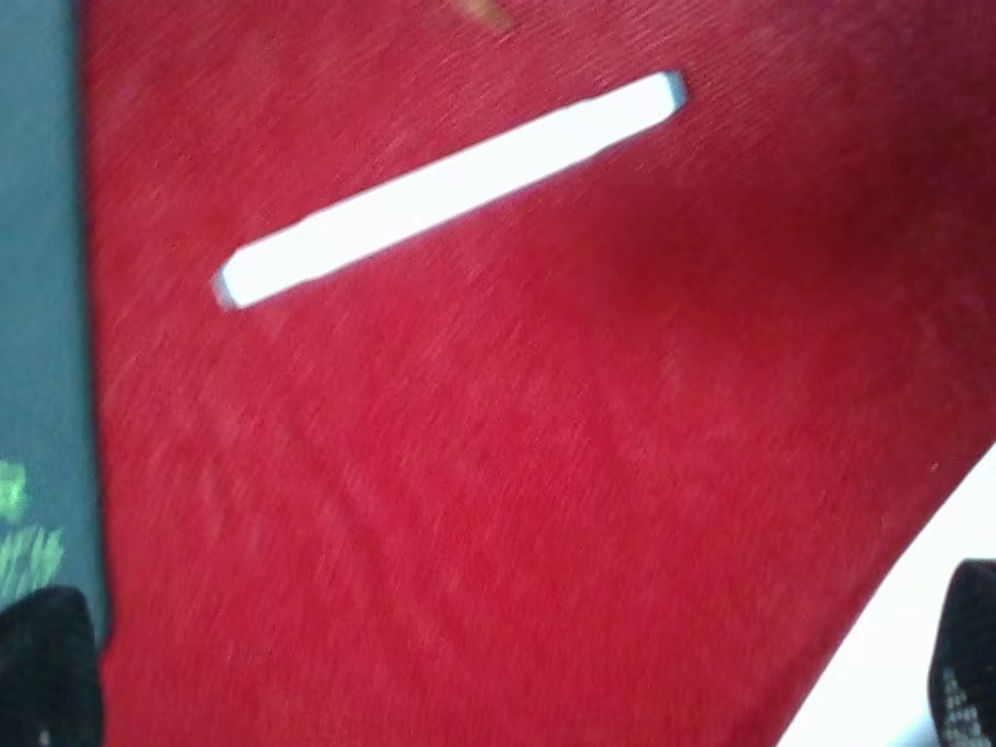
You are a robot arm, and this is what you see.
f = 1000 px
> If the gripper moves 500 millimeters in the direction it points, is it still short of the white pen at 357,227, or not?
nope
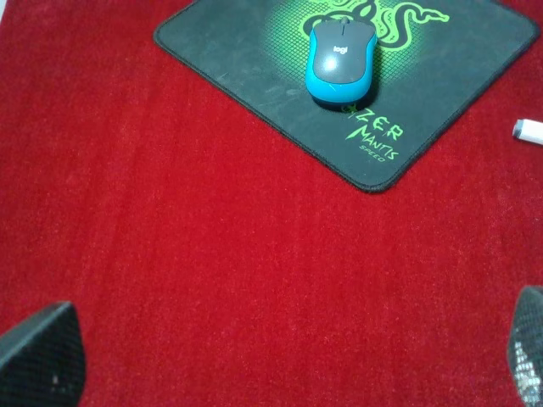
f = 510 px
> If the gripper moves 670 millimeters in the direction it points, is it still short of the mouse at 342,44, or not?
nope
